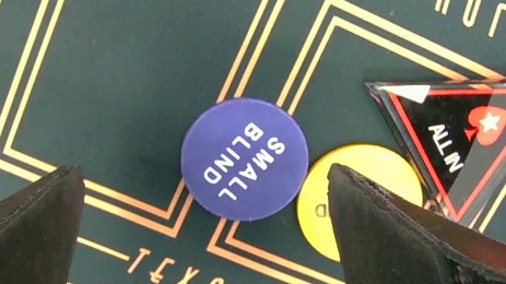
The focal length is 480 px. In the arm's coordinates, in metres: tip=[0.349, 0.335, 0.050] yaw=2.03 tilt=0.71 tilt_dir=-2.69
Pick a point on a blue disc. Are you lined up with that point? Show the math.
Blue disc: at (243, 149)
Going straight down, the gripper lands at: (203, 180)
Error right in the image ~ 0.015 m
Error up in the image ~ 0.012 m
Image right, in the arm's axes = (cos(yaw), sin(yaw)) = (cos(2.03), sin(2.03)) = (-0.443, 0.896)
Image up, in the arm's axes = (-sin(yaw), cos(yaw)) = (-0.896, -0.443)
Move = error right * image right + error up * image up = 0.015 * (-0.443, 0.896) + 0.012 * (-0.896, -0.443) = (-0.017, 0.008) m
Goal = tip + move = (0.349, 0.335) + (-0.017, 0.008) = (0.332, 0.343) m
Distance to move = sqrt((-0.017)**2 + 0.008**2) = 0.019 m
Lined up (within 0.02 m)? 0.019 < 0.02, so yes
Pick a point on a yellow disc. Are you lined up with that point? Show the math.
Yellow disc: at (375, 161)
Going straight down, the gripper lands at: (203, 180)
Error right in the image ~ 0.064 m
Error up in the image ~ 0.006 m
Image right, in the arm's axes = (cos(yaw), sin(yaw)) = (cos(2.03), sin(2.03)) = (-0.443, 0.896)
Image up, in the arm's axes = (-sin(yaw), cos(yaw)) = (-0.896, -0.443)
Move = error right * image right + error up * image up = 0.064 * (-0.443, 0.896) + 0.006 * (-0.896, -0.443) = (-0.034, 0.055) m
Goal = tip + move = (0.349, 0.335) + (-0.034, 0.055) = (0.315, 0.390) m
Distance to move = sqrt((-0.034)**2 + 0.055**2) = 0.065 m
Lined up (within 0.02 m)? 0.065 >= 0.02, so no
